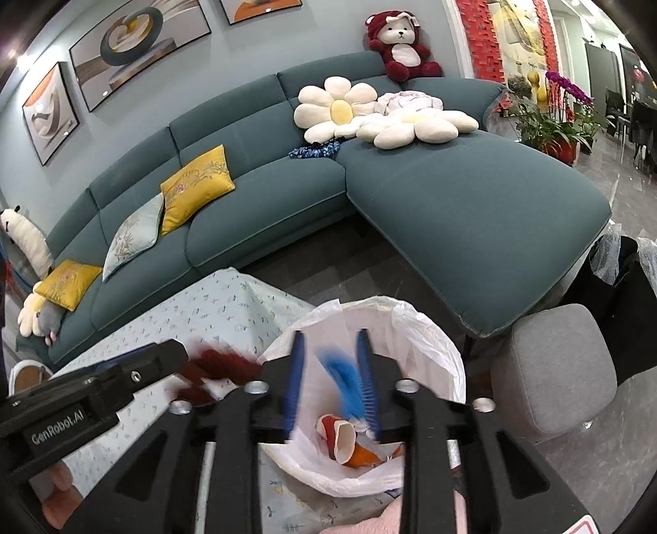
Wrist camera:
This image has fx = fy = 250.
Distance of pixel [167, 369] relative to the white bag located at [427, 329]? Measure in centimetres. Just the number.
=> 27.7
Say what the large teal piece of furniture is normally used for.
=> Sitting or lounging
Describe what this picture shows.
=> A wide-angle view of a living room shows a black gripper over a table with a patterned cloth and a lined bin holding some items, with a teal sectional sofa topped with cushions and a red teddy bear behind it.
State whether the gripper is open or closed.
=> Open
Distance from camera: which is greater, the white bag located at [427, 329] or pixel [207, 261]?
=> pixel [207, 261]
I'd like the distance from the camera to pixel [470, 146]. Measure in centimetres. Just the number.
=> 70.0
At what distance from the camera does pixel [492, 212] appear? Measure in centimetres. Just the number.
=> 48.1
